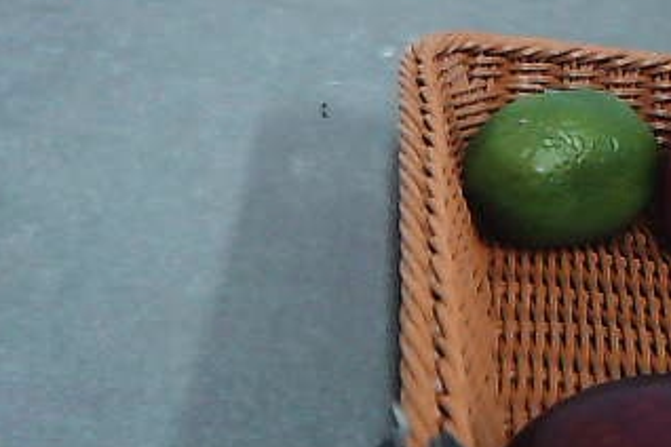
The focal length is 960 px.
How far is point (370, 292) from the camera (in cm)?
34.7
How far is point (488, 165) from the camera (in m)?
0.34
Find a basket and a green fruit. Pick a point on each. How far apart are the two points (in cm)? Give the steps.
Basket: pixel (511, 329), depth: about 32.0 cm
Green fruit: pixel (562, 163), depth: about 33.4 cm
Difference across the image: about 6.0 cm
Depth difference = 33.4 - 32.0 = 1.4 cm
Straight-line distance = sqrt(difference across the image^2 + depth difference^2) = sqrt(6.0^2 + 1.4^2) = 6.2 cm
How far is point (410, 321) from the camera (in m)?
0.23
